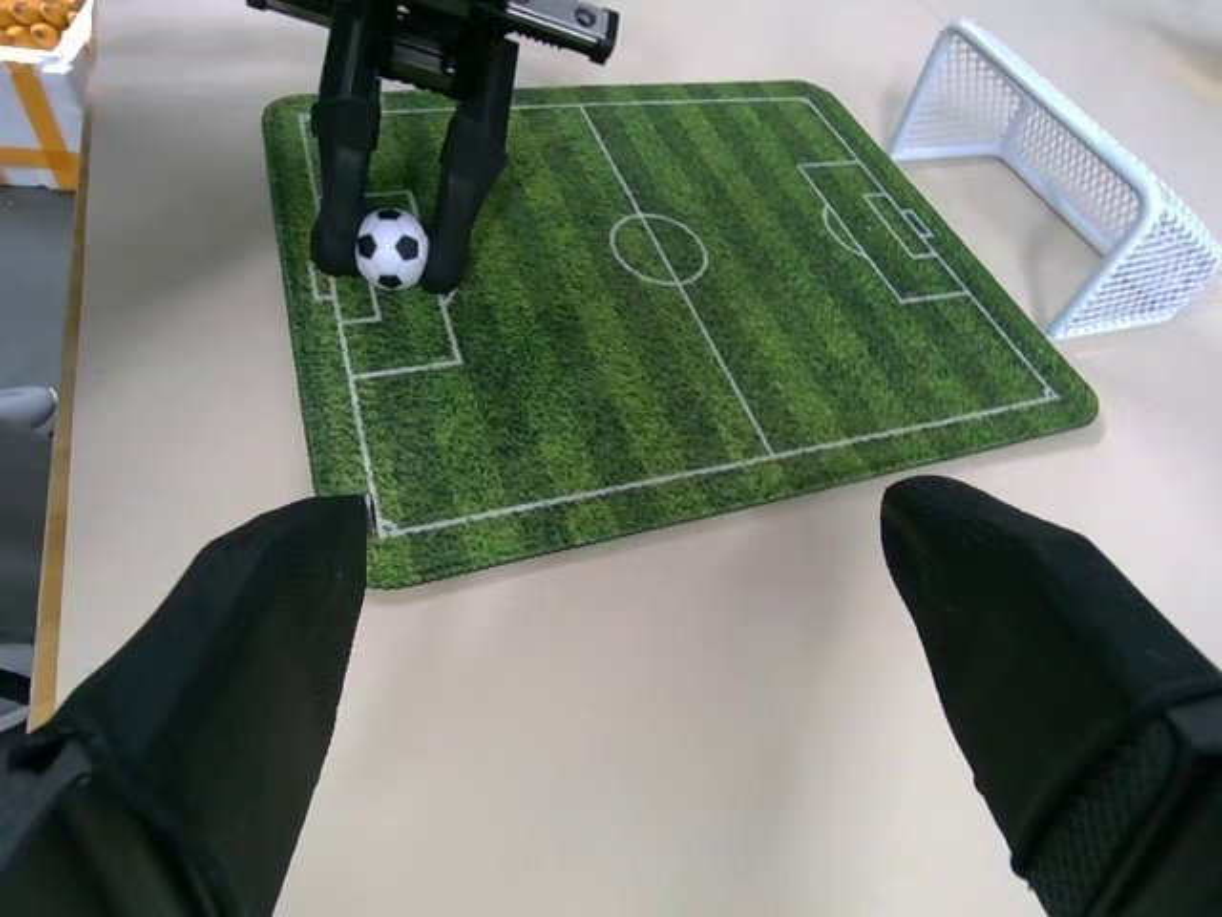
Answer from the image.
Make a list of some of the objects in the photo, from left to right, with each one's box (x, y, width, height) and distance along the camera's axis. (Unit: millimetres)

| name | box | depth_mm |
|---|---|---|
| green soccer field mat | [265, 82, 833, 506] | 235 |
| white toy soccer goal | [892, 21, 330, 317] | 301 |

